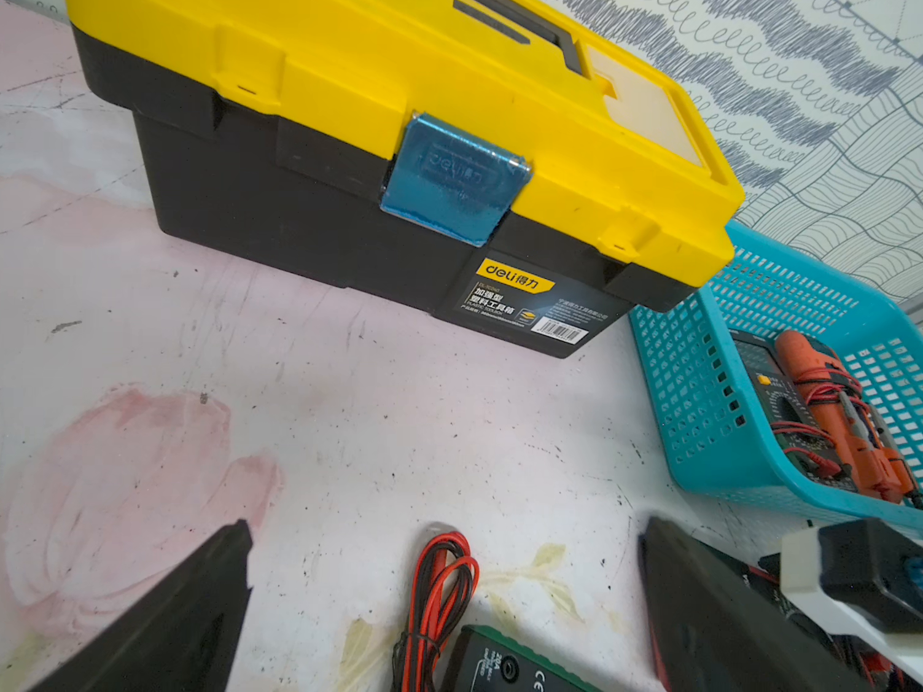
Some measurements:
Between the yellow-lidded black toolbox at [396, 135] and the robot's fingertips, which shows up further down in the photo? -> the robot's fingertips
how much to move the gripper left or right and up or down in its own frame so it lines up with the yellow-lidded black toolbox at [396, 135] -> left 2.5 cm; up 7.0 cm
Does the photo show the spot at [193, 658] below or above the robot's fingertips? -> below
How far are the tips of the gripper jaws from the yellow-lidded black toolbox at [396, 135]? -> approx. 16.8 cm
